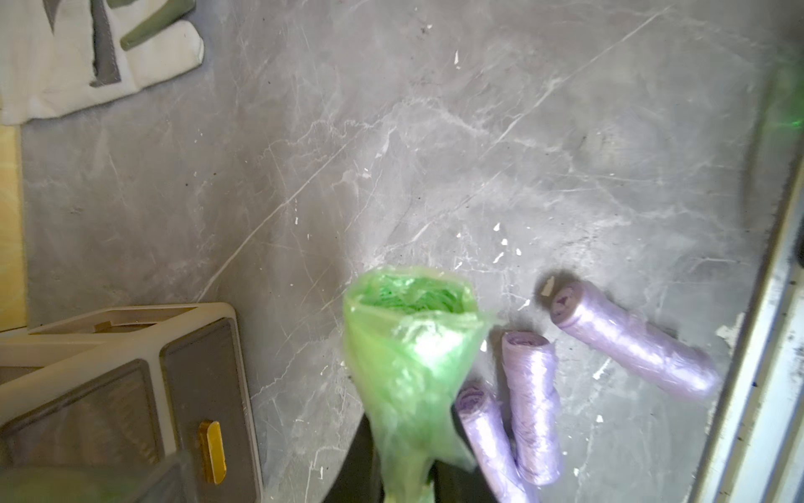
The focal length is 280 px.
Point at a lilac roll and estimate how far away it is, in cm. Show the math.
Pixel: (671, 364)
Opposite edges: (622, 365), (647, 323)
Span in the image = sqrt((647 - 622)**2 + (365 - 323)**2) = 49 px
True span ~ 3.2 cm
Distance = focal length * true span / span in the image = 280 * 3.2 / 49 = 18.3 cm
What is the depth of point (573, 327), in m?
0.198
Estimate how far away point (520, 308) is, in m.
0.231
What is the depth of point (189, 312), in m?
0.230
